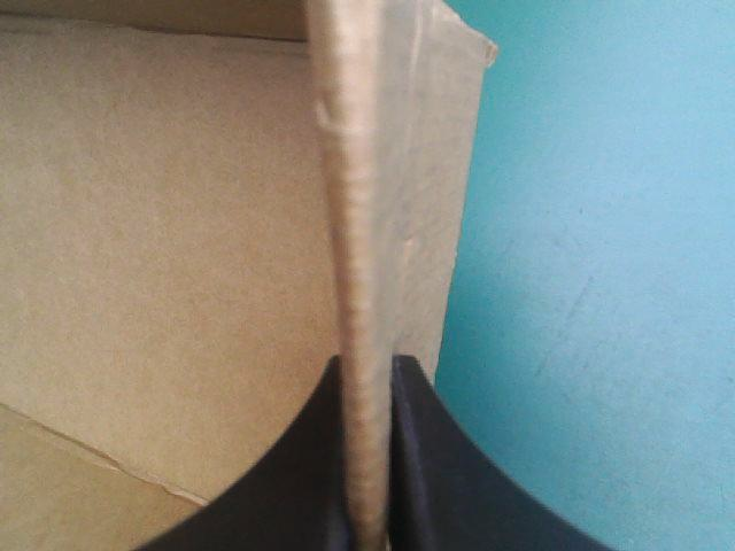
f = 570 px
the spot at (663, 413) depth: 285 mm
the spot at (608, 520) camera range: 281 mm
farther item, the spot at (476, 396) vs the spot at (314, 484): The spot at (476, 396)
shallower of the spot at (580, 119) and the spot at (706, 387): The spot at (706, 387)
